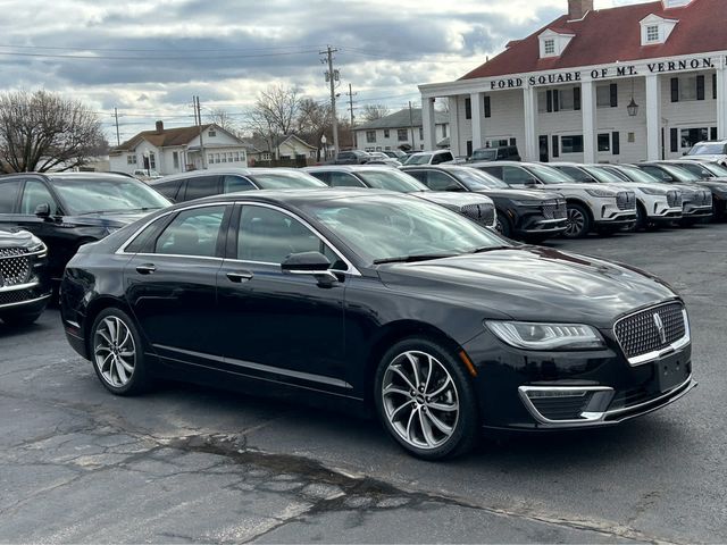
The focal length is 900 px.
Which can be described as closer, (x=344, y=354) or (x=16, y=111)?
(x=344, y=354)

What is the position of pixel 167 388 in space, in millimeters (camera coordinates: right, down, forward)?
(-1562, 928, 7168)

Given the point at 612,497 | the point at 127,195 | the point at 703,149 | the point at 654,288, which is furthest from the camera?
the point at 703,149

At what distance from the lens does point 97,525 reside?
4.46m

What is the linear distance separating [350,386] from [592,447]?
146 centimetres

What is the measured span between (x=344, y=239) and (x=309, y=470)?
1480mm

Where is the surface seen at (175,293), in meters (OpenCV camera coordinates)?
(-1.35, 0.15, 6.45)

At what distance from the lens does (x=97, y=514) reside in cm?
460

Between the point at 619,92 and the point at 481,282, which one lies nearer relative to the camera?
the point at 481,282

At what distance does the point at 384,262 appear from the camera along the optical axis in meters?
5.53

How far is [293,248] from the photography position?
19.3ft

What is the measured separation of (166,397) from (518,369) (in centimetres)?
325

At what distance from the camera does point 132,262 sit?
6.89 meters

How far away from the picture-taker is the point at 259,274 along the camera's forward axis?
5953 mm

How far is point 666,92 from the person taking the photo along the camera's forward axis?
5044cm

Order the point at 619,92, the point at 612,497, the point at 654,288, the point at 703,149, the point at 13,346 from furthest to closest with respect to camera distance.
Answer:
the point at 619,92 → the point at 703,149 → the point at 13,346 → the point at 654,288 → the point at 612,497

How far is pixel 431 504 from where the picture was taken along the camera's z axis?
14.8ft

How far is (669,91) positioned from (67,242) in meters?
45.2

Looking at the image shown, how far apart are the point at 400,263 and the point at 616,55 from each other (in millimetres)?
48313

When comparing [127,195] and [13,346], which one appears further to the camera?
[127,195]

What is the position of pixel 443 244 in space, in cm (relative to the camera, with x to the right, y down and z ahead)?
(54, -19, 606)

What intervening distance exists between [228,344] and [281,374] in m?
0.52

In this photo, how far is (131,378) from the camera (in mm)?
6898
